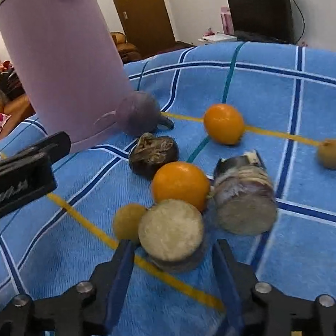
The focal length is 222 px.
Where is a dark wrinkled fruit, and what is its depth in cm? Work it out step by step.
Location: (153, 154)
Edge pixels: (130, 169), (172, 138)
Span in the image = √((172 - 130)² + (169 - 138)²) = 52 px
Physical span ≈ 4.4 cm
Distance from the camera = focal length × physical span / span in the image = 222 × 4.4 / 52 = 18.8 cm
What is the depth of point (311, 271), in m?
0.104
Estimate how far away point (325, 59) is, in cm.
17.4
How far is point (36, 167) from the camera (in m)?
0.094
